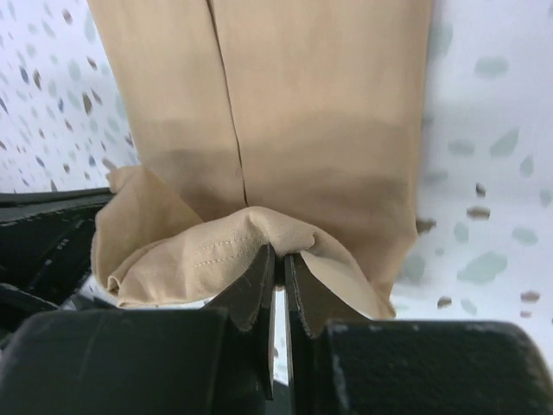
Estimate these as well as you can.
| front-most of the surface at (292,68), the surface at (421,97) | surface at (421,97) |
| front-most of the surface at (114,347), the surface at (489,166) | surface at (114,347) |
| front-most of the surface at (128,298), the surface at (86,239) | surface at (128,298) |
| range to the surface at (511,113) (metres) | 0.142 |
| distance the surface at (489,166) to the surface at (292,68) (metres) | 0.110 |
